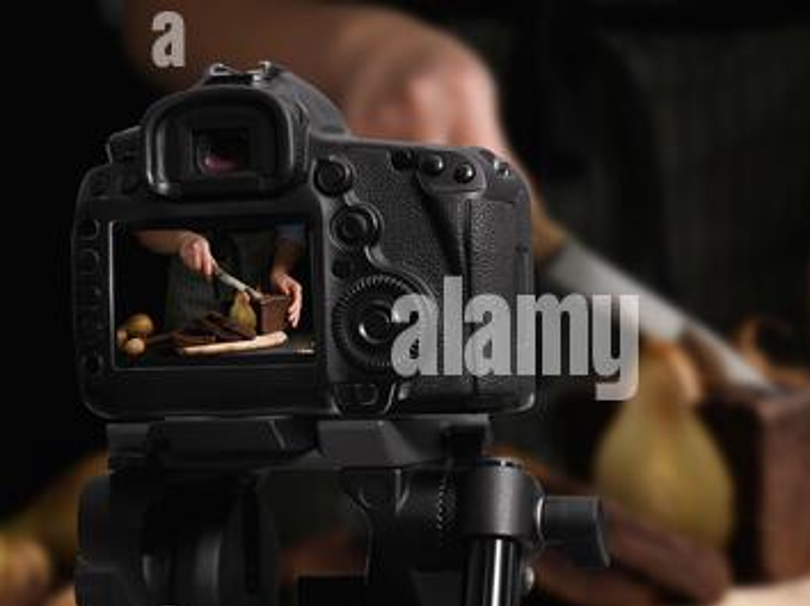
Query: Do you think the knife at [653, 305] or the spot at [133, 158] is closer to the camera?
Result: the spot at [133, 158]
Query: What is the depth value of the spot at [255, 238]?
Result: 88.0 cm
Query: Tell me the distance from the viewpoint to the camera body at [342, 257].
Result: 87.5 cm
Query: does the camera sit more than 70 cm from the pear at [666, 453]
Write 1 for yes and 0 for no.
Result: 1
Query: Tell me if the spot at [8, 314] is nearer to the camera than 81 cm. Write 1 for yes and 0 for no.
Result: 0
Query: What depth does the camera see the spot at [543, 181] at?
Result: 156.8 cm
